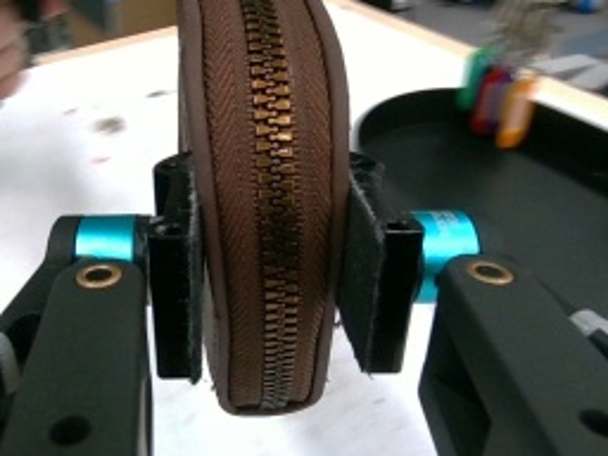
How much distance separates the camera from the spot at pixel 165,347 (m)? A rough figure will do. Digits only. 0.09
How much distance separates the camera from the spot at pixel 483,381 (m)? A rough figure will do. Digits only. 0.07
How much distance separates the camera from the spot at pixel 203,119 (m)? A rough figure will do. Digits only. 0.09
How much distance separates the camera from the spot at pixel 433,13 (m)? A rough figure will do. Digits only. 2.68
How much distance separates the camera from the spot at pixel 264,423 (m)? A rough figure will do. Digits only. 0.22
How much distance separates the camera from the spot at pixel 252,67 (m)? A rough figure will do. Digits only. 0.09
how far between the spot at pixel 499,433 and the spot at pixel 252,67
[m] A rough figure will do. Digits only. 0.07
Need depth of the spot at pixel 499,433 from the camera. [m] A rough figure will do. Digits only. 0.07
